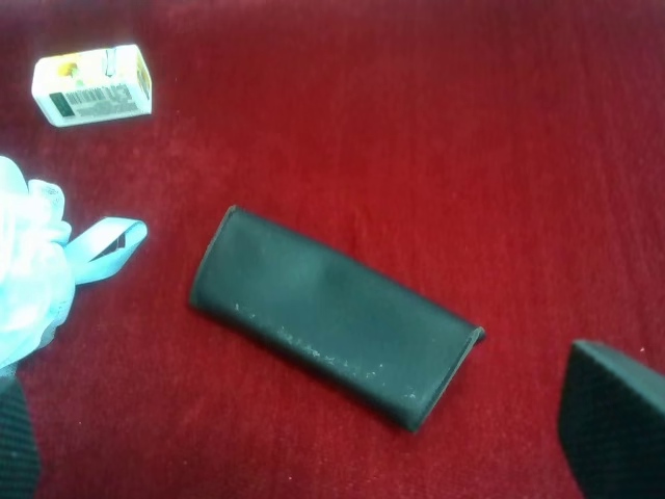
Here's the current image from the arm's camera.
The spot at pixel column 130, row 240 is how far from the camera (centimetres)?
43.9
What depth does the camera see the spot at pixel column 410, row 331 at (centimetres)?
35.5
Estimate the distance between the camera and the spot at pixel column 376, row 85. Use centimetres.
51.1
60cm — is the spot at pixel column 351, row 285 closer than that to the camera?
Yes
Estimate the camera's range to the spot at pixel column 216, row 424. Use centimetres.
37.1
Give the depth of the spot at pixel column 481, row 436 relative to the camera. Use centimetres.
35.9
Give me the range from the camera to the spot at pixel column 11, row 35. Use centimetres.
57.0
